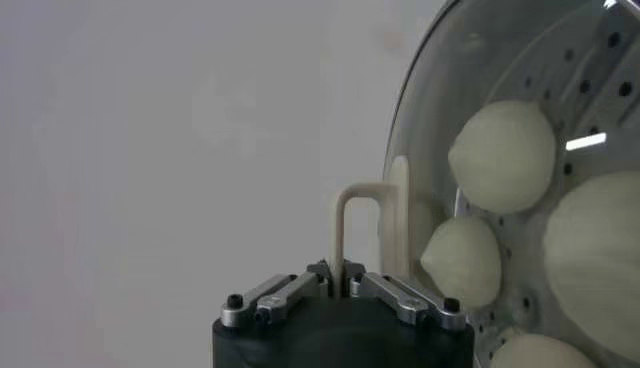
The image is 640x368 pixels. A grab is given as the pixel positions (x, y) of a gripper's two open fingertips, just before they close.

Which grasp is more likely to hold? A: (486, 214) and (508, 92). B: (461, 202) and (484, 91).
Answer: A

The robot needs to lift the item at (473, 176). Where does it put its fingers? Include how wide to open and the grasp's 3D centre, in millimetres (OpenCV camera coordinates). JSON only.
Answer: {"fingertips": [[491, 217], [514, 92]], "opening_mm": 89, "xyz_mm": [128, -19, 231]}

